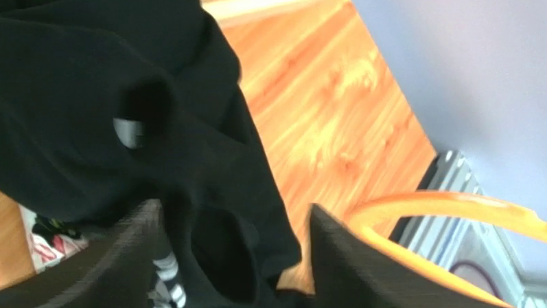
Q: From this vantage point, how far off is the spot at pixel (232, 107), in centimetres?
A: around 33.6cm
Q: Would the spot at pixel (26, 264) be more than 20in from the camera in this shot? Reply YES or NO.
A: NO
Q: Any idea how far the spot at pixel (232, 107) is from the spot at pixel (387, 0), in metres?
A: around 0.369m
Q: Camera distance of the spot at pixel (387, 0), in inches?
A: around 24.0in
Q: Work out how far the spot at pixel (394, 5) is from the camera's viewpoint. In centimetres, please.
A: around 60.9cm
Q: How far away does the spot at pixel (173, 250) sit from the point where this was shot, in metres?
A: around 0.265m
